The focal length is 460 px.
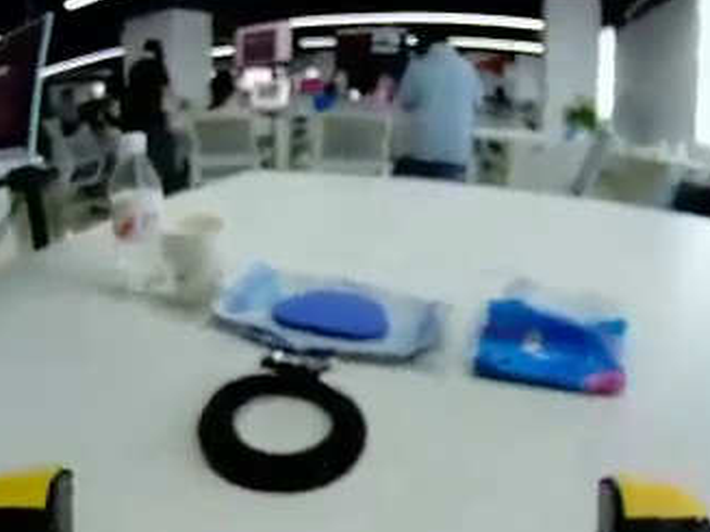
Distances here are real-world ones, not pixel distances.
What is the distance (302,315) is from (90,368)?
0.650 ft

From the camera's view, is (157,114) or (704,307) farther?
(157,114)

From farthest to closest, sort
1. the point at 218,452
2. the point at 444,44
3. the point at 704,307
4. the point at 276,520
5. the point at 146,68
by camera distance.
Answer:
the point at 146,68
the point at 444,44
the point at 704,307
the point at 218,452
the point at 276,520

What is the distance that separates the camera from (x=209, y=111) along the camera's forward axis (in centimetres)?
291.0

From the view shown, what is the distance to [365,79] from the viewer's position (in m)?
3.241

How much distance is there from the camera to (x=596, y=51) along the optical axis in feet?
15.549

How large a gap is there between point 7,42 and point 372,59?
9.925ft

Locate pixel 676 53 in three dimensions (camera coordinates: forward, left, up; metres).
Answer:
(3.608, -3.436, 2.254)

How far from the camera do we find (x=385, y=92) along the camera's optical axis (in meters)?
2.905

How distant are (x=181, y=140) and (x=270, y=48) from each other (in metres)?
1.041

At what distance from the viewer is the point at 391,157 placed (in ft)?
9.497

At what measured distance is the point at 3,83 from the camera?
58.6 centimetres

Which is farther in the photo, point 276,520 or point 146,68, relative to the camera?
point 146,68

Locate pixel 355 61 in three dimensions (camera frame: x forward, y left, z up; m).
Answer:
(3.298, -0.016, 1.569)

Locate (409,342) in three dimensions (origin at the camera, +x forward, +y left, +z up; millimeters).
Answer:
(378, -45, -63)

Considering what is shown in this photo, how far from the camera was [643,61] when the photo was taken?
4.451 m

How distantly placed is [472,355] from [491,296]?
0.130 metres

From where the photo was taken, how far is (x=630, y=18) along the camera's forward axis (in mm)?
4713

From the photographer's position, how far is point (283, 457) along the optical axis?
0.254 meters

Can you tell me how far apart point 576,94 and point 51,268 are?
19.271 ft

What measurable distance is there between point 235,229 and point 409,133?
7.413 feet

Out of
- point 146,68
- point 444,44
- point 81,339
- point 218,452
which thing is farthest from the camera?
point 146,68

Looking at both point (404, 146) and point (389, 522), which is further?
point (404, 146)
